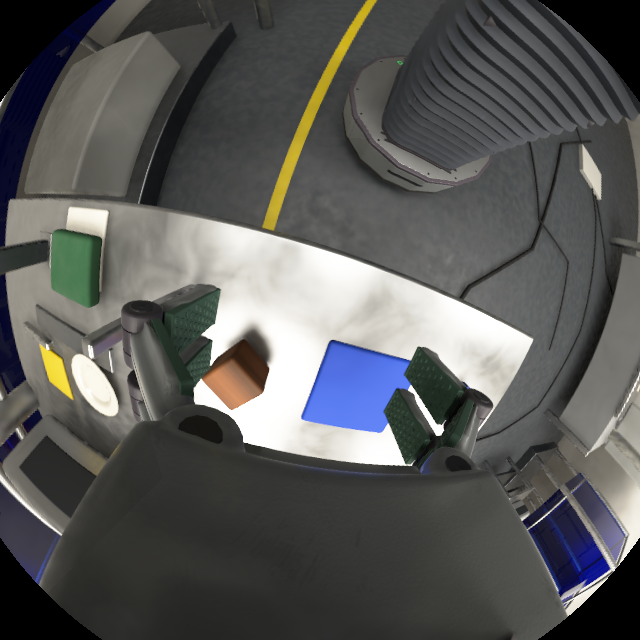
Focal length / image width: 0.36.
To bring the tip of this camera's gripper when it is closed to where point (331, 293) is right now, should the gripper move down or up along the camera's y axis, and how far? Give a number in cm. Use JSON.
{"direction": "up", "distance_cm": 4.4}

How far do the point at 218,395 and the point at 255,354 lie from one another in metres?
0.050

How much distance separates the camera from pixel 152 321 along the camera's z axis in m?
0.061

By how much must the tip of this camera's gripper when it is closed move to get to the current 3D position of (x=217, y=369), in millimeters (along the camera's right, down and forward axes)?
(-76, 17, 41)

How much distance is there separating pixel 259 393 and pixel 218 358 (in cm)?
5.3

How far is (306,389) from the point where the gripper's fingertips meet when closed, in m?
0.107

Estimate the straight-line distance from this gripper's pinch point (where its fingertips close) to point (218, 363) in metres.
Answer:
0.094

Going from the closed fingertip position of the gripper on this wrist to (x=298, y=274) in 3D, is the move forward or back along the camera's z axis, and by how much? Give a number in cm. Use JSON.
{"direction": "forward", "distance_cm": 5.9}

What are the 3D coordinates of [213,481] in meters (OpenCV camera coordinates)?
(-0.015, 0.022, 0.024)

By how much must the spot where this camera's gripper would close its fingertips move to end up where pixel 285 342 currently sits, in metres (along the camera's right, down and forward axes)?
(-0.026, -0.002, 0.078)

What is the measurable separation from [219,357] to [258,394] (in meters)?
0.052

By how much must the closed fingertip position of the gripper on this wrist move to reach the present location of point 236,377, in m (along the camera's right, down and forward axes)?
(-0.060, 0.023, 0.043)

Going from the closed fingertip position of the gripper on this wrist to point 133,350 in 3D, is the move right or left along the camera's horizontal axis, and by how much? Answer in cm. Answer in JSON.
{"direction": "left", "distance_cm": 5.0}

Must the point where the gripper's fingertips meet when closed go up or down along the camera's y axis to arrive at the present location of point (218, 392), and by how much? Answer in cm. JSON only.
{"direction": "down", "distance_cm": 3.8}

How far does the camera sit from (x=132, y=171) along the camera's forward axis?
0.623 metres

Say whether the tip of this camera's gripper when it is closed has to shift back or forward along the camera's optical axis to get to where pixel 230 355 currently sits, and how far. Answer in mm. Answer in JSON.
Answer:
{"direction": "forward", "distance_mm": 46}

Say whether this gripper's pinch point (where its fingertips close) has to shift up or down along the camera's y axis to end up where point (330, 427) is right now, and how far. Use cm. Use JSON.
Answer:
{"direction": "down", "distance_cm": 9.8}

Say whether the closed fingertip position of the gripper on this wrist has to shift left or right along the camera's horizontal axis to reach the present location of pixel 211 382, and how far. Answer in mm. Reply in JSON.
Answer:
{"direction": "left", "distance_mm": 84}

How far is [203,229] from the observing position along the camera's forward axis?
0.556 feet

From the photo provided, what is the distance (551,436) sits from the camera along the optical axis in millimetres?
1679
